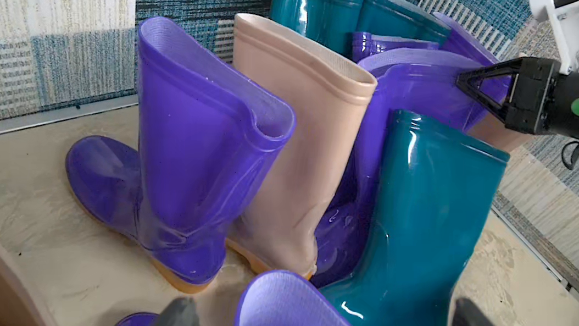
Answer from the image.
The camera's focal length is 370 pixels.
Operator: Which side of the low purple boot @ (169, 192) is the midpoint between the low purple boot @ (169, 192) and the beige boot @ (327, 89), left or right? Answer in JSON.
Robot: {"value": "right"}
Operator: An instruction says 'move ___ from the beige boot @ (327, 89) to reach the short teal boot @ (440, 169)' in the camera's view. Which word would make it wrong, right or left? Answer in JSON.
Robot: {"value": "left"}
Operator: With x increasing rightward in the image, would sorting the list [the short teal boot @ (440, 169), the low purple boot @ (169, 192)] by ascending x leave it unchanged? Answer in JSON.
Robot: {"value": "no"}
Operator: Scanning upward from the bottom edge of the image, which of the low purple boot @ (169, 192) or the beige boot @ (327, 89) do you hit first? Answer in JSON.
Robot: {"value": "the low purple boot"}
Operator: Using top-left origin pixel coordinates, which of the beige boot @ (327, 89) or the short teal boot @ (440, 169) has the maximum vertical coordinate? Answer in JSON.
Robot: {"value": "the short teal boot"}
